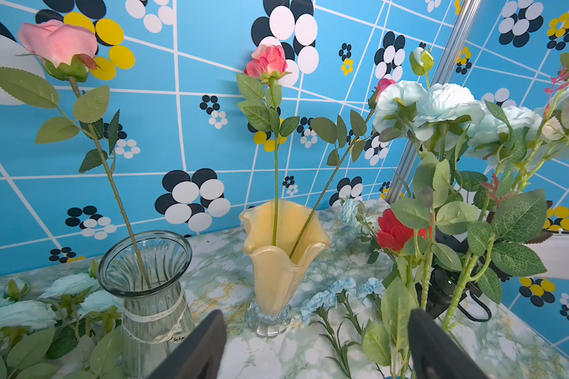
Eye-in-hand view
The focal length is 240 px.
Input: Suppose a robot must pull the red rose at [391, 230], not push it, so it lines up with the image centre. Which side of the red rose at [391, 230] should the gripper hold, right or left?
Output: left
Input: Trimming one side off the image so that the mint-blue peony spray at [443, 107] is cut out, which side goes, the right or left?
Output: right
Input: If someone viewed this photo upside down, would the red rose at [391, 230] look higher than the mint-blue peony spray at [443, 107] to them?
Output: yes
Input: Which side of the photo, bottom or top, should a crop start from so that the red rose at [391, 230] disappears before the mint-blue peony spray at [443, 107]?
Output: bottom
